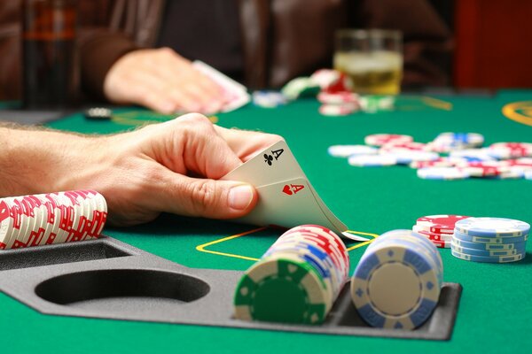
How much jaw opening does the blue poker chip at x=395, y=287 require in inches? Return JSON. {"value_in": 1.6}
Is the white poker chip at x=442, y=173 nearer to the camera than the cup holder at x=121, y=288, or the other way round? Return JSON. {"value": "cup holder"}
Which is greater in size, the white poker chip at x=442, y=173 or the cup holder at x=121, y=288? Return JSON. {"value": "cup holder"}
